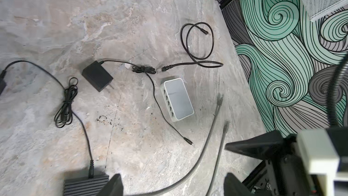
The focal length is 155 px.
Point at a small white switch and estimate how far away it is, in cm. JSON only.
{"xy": [177, 99], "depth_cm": 41.9}
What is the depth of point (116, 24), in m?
0.407
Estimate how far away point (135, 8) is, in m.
0.460
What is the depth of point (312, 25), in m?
0.584
